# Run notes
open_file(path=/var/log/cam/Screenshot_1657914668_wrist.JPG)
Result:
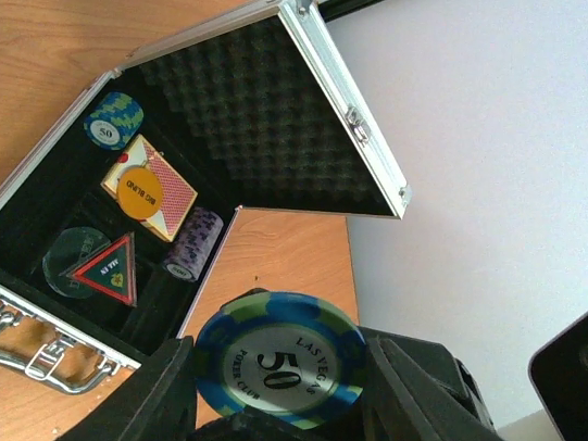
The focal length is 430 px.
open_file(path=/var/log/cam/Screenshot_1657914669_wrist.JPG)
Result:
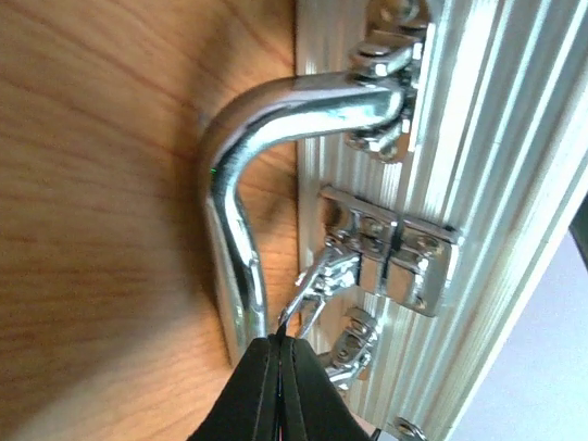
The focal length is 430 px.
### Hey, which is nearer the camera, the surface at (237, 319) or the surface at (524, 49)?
the surface at (524, 49)

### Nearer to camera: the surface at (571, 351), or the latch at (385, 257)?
the latch at (385, 257)

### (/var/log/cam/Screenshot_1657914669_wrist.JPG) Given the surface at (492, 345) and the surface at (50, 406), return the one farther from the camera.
the surface at (492, 345)

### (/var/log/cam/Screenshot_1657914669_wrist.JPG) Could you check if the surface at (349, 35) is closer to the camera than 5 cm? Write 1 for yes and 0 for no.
0

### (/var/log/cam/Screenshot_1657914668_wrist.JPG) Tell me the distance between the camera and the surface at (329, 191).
approx. 40.7 cm

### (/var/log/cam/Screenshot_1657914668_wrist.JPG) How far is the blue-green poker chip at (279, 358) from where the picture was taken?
approx. 9.6 cm

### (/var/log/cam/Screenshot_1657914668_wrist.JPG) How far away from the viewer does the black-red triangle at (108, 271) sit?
approx. 37.0 cm

